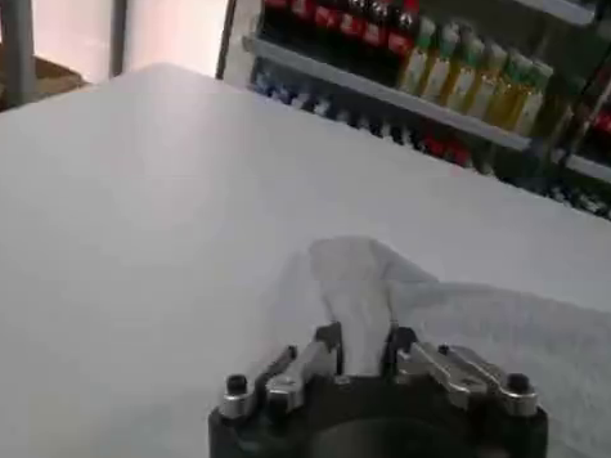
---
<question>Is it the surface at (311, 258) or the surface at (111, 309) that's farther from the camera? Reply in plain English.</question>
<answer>I'd go with the surface at (311, 258).</answer>
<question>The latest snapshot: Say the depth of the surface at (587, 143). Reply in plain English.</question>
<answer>Estimated at 1.244 m.</answer>
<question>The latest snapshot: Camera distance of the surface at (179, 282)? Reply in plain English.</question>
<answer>The camera is 0.231 m from the surface at (179, 282).</answer>
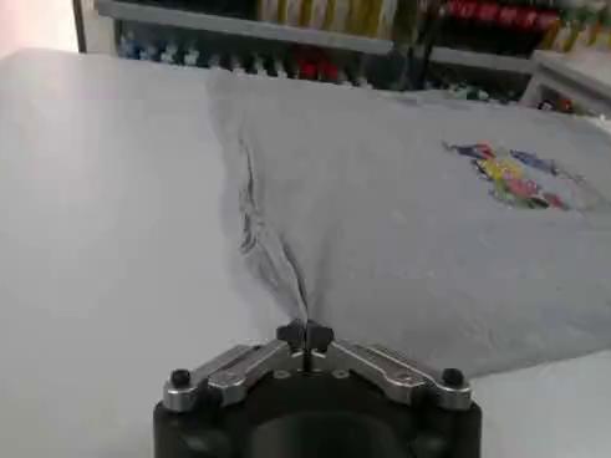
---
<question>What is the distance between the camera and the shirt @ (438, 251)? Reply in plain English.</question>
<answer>Roughly 0.295 m from the viewpoint.</answer>
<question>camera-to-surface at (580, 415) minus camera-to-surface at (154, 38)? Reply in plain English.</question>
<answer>Just about -1.035 m.</answer>
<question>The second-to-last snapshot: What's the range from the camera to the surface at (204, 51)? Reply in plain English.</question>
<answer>About 1.878 m from the camera.</answer>
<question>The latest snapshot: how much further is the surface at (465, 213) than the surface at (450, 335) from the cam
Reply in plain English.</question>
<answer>Estimated 0.111 m.</answer>
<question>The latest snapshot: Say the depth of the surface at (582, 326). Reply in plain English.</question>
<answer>0.259 m from the camera.</answer>
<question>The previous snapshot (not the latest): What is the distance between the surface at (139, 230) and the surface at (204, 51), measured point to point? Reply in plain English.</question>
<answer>Best guess: 1.822 m.</answer>
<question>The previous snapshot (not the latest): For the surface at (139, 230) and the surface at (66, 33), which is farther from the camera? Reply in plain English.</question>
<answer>That would be the surface at (66, 33).</answer>
